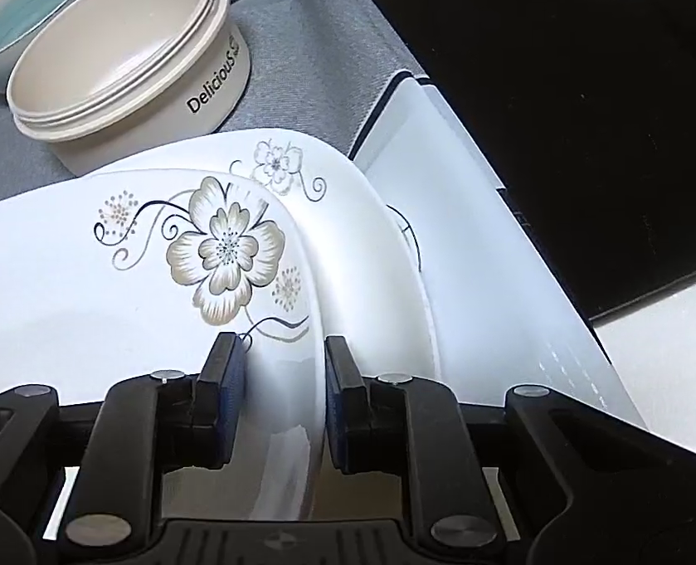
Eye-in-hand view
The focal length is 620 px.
Operator: point (115, 11) vs point (341, 402), which is further away
Robot: When point (115, 11) and point (341, 402) are compared by camera distance, the farther is point (115, 11).
Operator: What's the depth to point (170, 7), in cm?
Robot: Looking through the camera, point (170, 7) is about 29.8 centimeters away.
Operator: What's the camera's distance to point (72, 244), in cm?
Robot: Point (72, 244) sits 19.4 centimeters from the camera.
Operator: What depth would a depth sensor at the camera report for point (611, 122), in cm?
Robot: Point (611, 122) sits 19.5 centimeters from the camera.
Operator: closest to cam between point (629, 146) and point (546, 500)?
Robot: For point (629, 146) versus point (546, 500), closer to the camera is point (546, 500).
Operator: Checking: how far is point (72, 244) from point (170, 7), in cm?
Robot: The segment joining point (72, 244) and point (170, 7) has a length of 17.0 centimeters.
